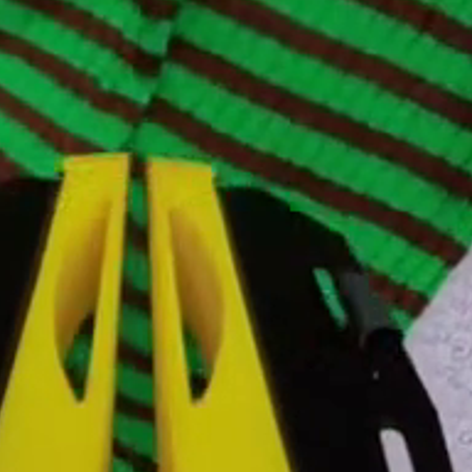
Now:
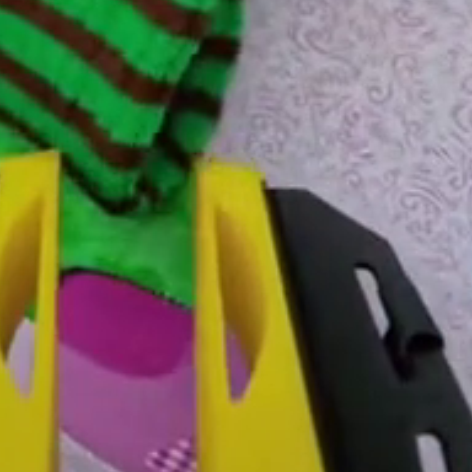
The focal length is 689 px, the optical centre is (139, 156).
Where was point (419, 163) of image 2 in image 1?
out of view
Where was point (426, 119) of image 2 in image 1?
out of view
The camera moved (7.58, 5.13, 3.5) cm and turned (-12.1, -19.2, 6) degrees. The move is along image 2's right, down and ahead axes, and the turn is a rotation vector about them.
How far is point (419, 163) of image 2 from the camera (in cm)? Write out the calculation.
Same point in image 1: out of view, so can't triangulate
Depth by eye: about 14.1 cm
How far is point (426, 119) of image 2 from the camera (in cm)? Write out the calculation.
Same point in image 1: out of view, so can't triangulate
Depth by eye: about 13.6 cm
